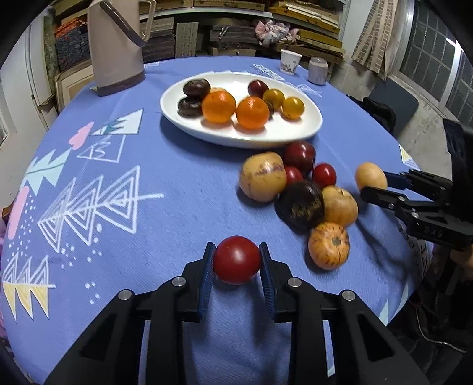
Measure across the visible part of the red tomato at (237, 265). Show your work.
Real size: about 3.2 cm
Endpoints: (237, 235), (237, 285)
Size in pixels = 285 - 235 = 50 px
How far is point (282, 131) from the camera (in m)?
0.251
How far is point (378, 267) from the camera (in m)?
0.145
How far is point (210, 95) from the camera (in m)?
0.212
